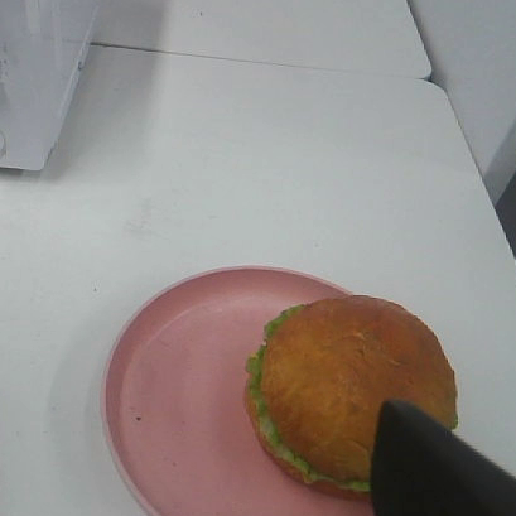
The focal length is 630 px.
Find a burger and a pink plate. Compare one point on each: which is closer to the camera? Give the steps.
Burger: pixel (350, 382), depth ≈ 30.5 cm
Pink plate: pixel (168, 428), depth ≈ 38.2 cm
Compare the depths: 30.5 < 38.2
Answer: burger
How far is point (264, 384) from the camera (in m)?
0.338
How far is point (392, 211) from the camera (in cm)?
53.7
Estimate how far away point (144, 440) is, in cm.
37.5
